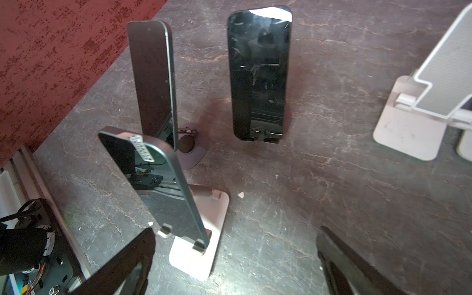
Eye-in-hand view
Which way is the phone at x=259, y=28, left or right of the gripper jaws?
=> right
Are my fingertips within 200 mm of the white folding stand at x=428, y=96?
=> no
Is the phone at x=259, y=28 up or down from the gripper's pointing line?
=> up
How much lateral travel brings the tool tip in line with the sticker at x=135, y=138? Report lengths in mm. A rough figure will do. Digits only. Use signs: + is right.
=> -61
